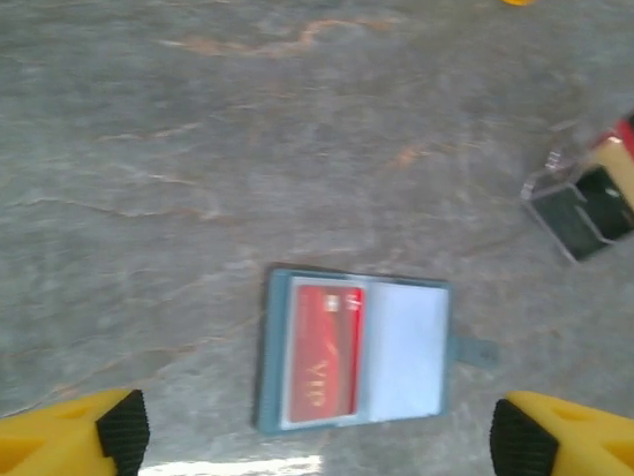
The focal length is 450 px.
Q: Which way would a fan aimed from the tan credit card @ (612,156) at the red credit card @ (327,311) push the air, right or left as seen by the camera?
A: left
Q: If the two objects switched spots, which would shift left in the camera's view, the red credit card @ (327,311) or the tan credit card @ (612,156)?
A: the tan credit card
